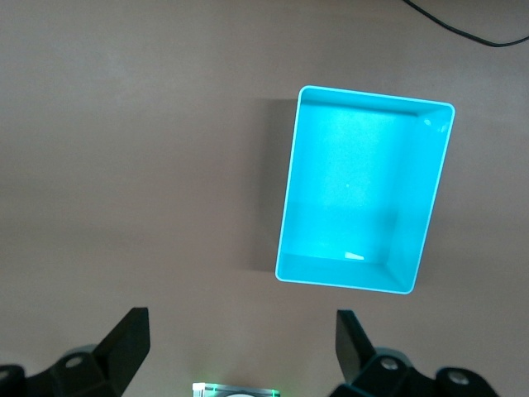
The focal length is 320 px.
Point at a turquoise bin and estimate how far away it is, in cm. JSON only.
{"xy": [369, 150], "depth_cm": 59.5}
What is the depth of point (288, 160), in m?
0.60
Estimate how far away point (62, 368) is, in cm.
10.2
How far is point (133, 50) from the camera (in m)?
0.56
